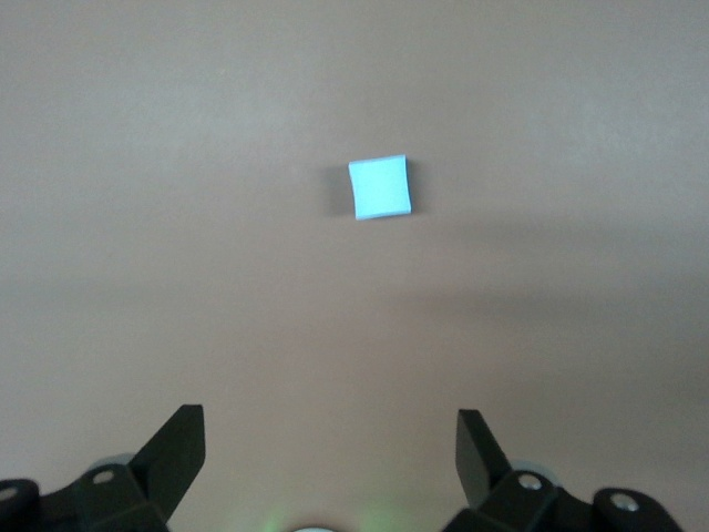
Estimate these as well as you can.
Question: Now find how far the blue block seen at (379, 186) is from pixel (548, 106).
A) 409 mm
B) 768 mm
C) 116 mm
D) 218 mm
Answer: D) 218 mm

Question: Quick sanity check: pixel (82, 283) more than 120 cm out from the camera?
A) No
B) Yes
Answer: A) No

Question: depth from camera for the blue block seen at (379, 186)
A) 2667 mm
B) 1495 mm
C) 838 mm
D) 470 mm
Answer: D) 470 mm

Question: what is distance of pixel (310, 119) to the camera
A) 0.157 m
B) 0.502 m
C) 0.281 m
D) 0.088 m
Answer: B) 0.502 m

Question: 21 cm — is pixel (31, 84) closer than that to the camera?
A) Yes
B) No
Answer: B) No

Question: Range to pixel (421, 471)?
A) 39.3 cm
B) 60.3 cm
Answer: B) 60.3 cm

